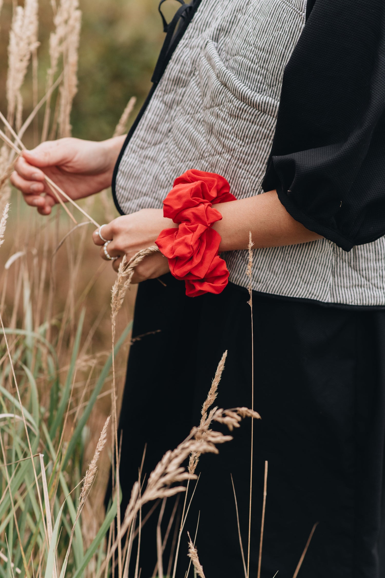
- Please report the distance between the lens and the red scrunchie. (in m) Just the number.
= 0.73
- How far away from the viewer does the point at 220,130 sit? (in m) Just the number.
= 0.77
- Find the real distance, not the image one, between the red scrunchie near 195,232 and the green grass blade near 94,396. (in m) Just the number.
= 0.34
- What's the 3D distance the point at 220,130 to the point at 201,186? (in m) Just the number.
= 0.08
- I need the actual distance from the point at 211,284 to the point at 299,421, not the on-screen one. (in m) Just the number.
= 0.20
- Which is further into the scene, the green grass blade near 94,396 or the point at 201,186?
= green grass blade near 94,396
- Give me the range from the camera to the point at 211,284. (in m) Just the number.
= 0.76
- Camera-to-point at 299,421 range? (in m) Just the number.
= 0.80
